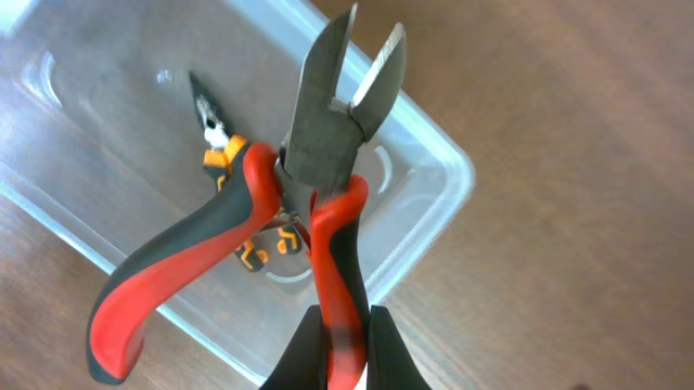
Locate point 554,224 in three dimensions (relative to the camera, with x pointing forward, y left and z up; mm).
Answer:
(311, -187, -28)

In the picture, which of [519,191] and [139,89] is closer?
[139,89]

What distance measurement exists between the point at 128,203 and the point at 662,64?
469mm

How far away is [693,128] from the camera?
305mm

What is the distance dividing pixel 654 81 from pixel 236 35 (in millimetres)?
355

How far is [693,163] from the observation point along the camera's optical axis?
309mm

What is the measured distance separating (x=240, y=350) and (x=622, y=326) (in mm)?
354

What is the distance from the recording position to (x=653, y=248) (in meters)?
0.316

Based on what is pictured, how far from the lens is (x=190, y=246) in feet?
0.252

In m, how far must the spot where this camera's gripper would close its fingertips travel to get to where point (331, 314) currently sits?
0.017

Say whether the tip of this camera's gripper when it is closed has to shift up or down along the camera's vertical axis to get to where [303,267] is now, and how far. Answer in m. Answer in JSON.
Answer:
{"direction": "down", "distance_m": 0.029}

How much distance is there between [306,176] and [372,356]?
3.9cm

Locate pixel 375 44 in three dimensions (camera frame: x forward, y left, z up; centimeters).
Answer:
(28.8, -2.6, 12.2)

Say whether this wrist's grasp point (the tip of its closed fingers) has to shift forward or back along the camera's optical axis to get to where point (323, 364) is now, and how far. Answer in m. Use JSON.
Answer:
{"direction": "back", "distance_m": 0.021}

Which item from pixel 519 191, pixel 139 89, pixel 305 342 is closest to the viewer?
pixel 305 342

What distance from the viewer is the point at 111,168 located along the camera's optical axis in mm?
292

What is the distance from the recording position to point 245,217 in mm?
75

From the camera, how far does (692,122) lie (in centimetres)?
30.4

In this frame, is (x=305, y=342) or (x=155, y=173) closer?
(x=305, y=342)

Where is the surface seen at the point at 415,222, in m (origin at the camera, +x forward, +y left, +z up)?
(0.217, -0.044, -0.018)

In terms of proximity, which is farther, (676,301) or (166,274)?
(676,301)

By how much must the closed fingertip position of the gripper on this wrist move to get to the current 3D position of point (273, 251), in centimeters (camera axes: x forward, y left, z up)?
(21.0, 6.0, -1.6)

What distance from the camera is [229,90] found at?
0.948 feet

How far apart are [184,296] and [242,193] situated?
0.276 metres

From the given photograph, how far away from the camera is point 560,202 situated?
308 mm

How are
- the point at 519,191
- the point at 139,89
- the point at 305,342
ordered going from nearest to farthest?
the point at 305,342, the point at 139,89, the point at 519,191

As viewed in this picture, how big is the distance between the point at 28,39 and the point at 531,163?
1.397 feet
